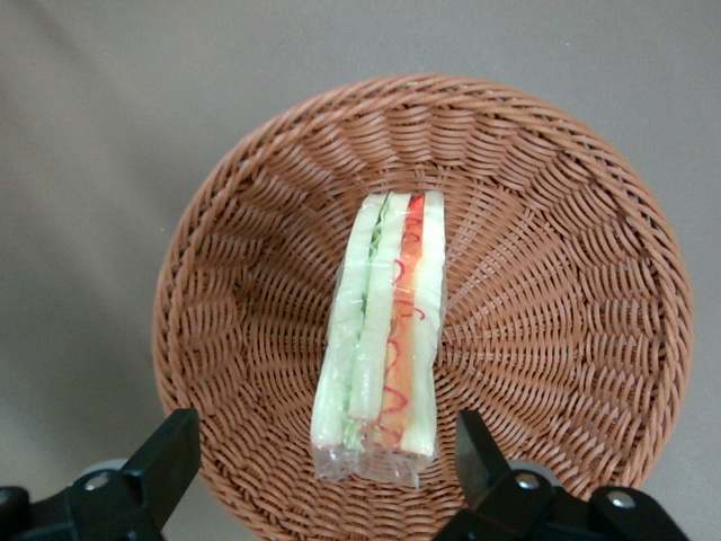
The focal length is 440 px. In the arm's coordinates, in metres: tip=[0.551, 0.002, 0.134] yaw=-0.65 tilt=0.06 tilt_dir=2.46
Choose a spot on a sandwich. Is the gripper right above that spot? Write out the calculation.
Sandwich: pixel (383, 334)
Spot straight below the gripper: (332, 409)
Gap right in the image ≈ 0.019 m
Gap up in the image ≈ 0.022 m
Image right, in the arm's axes = (cos(yaw), sin(yaw)) = (cos(-0.65), sin(-0.65)) = (0.796, -0.605)
Image up, in the arm's axes = (-sin(yaw), cos(yaw)) = (0.605, 0.796)
Move = gap right * image right + gap up * image up = 0.019 * (0.796, -0.605) + 0.022 * (0.605, 0.796) = (0.028, 0.006) m
New position = tip + move = (0.551, 0.002) + (0.028, 0.006) = (0.579, 0.008) m
Length of the move = sqrt(0.028^2 + 0.006^2) = 0.029 m
Lined up (within 0.02 m)? 0.029 >= 0.02, so no
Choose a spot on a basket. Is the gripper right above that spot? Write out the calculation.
Basket: pixel (563, 293)
Spot straight below the gripper: (332, 409)
Gap right in the image ≈ 0.130 m
Gap up in the image ≈ 0.022 m
Image right, in the arm's axes = (cos(yaw), sin(yaw)) = (cos(-0.65), sin(-0.65)) = (0.796, -0.605)
Image up, in the arm's axes = (-sin(yaw), cos(yaw)) = (0.605, 0.796)
Move = gap right * image right + gap up * image up = 0.130 * (0.796, -0.605) + 0.022 * (0.605, 0.796) = (0.117, -0.061) m
New position = tip + move = (0.551, 0.002) + (0.117, -0.061) = (0.668, -0.059) m
Length of the move = sqrt(0.117^2 + (-0.061)^2) = 0.132 m
Lined up (within 0.02 m)? 0.132 >= 0.02, so no
